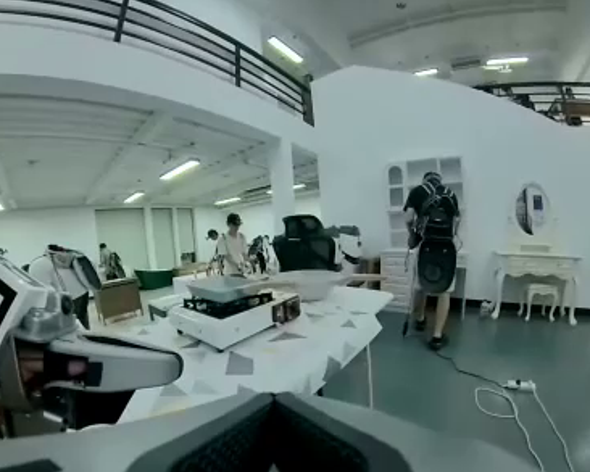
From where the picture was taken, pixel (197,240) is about 6.04 m away.
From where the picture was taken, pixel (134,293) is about 3.95 m away.
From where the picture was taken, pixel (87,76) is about 1.41 m away.
